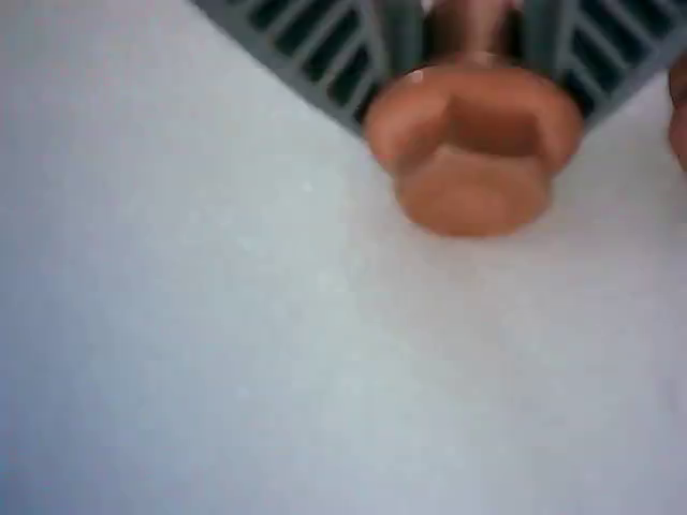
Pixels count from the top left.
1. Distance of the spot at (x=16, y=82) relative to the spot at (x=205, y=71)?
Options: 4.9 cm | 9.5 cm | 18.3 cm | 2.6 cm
4.9 cm
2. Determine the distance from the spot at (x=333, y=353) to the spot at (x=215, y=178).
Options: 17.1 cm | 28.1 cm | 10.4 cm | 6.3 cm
6.3 cm
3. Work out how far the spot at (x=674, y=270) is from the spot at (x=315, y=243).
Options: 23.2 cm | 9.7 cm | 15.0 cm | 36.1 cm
9.7 cm
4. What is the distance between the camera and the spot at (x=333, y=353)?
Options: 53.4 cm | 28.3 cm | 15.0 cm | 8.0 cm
15.0 cm
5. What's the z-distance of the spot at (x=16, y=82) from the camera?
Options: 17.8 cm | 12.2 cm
12.2 cm
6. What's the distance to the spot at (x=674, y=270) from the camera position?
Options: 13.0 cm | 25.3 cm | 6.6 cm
13.0 cm
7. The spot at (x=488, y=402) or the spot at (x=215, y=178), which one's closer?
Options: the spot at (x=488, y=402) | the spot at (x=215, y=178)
the spot at (x=215, y=178)
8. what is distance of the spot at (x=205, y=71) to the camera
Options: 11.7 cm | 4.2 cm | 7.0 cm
11.7 cm
